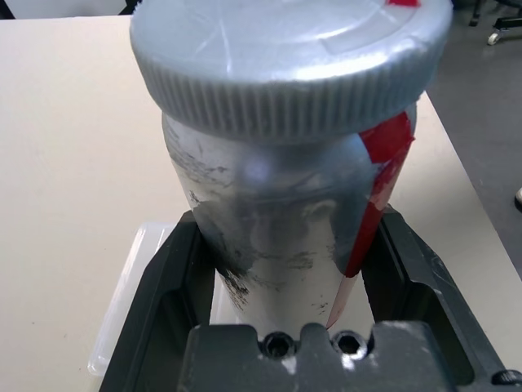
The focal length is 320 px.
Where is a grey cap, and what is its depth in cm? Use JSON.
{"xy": [262, 69], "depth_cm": 5.4}
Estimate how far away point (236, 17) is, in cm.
6.2
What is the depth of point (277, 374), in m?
0.061
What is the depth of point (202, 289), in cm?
10.5
